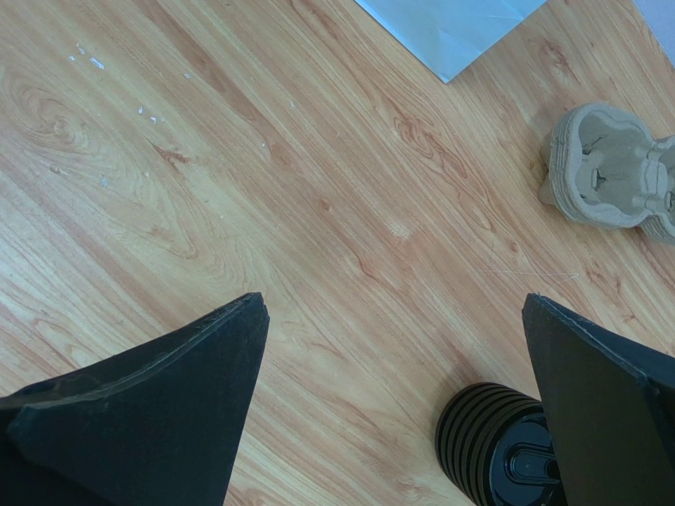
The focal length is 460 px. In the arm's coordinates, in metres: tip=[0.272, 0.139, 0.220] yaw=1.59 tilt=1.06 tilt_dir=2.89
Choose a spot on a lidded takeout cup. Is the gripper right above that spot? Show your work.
Lidded takeout cup: at (487, 448)
Going straight down, the gripper lands at: (277, 304)
Error right in the image ≈ 0.127 m
Error up in the image ≈ -0.096 m
Image right, in the arm's axes = (cos(yaw), sin(yaw)) = (cos(1.59), sin(1.59)) = (-0.019, 1.000)
Image up, in the arm's axes = (-sin(yaw), cos(yaw)) = (-1.000, -0.019)
Move = error right × image right + error up × image up = 0.127 × (-0.019, 1.000) + (-0.096) × (-1.000, -0.019) = (0.094, 0.129) m
Goal = tip + move = (0.272, 0.139) + (0.094, 0.129) = (0.366, 0.268) m
Distance to move = √(0.094² + 0.129²) = 0.160 m
Lined up (within 0.02 m)? 0.160 ≥ 0.02, so no
